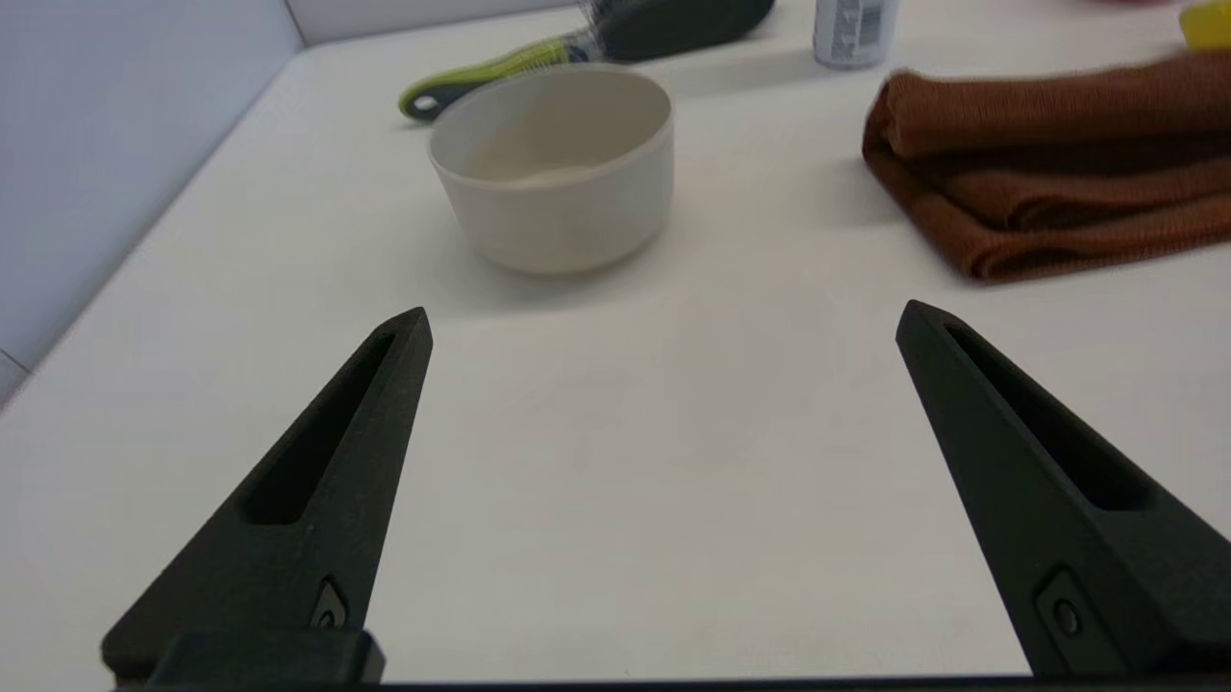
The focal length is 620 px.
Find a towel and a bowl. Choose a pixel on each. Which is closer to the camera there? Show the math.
Towel: at (1049, 162), depth ≈ 27.1 cm
Bowl: at (552, 162), depth ≈ 34.6 cm
Comparison: 27.1 < 34.6
Answer: towel
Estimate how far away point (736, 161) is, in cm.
34.5
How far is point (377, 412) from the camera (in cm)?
9.3
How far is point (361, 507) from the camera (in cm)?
8.6
